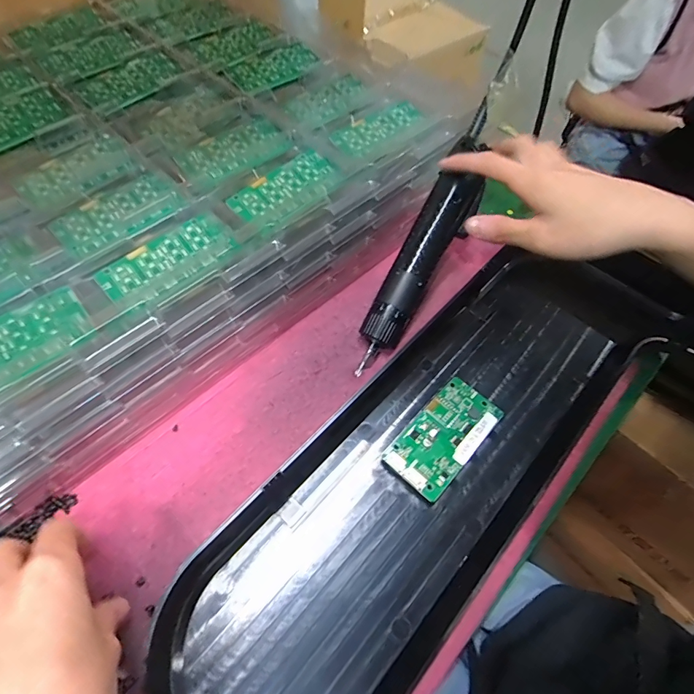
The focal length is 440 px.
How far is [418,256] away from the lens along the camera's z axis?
366 mm

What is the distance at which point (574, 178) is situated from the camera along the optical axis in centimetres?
31.6

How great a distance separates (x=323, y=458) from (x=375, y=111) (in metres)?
0.33

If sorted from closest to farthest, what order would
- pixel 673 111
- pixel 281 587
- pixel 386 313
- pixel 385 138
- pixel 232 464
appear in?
pixel 281 587 → pixel 232 464 → pixel 386 313 → pixel 385 138 → pixel 673 111

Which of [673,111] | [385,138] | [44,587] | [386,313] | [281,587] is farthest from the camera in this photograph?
[673,111]

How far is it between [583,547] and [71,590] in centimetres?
93.1

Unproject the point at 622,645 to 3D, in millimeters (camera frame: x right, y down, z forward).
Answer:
(247, 268, 393)

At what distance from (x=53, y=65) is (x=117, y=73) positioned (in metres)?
0.07

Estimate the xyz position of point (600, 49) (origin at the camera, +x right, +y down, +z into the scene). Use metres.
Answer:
(0.607, -0.712, 1.050)

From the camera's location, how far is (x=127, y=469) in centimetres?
31.9

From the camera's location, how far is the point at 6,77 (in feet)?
1.36

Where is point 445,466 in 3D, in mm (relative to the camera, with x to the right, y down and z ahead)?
(71, 87, 319)

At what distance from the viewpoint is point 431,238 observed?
36.7cm

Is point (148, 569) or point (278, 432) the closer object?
point (148, 569)

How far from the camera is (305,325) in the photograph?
0.39 metres

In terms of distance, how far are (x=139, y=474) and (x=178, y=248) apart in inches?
6.58

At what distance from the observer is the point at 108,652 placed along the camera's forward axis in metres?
0.20

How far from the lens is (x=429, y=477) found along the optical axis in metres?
0.31

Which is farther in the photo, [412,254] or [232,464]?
[412,254]

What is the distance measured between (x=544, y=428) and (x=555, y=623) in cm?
21.1

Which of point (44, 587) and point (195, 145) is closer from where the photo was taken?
point (44, 587)

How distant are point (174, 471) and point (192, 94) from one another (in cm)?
35.4

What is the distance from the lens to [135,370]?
0.30 metres
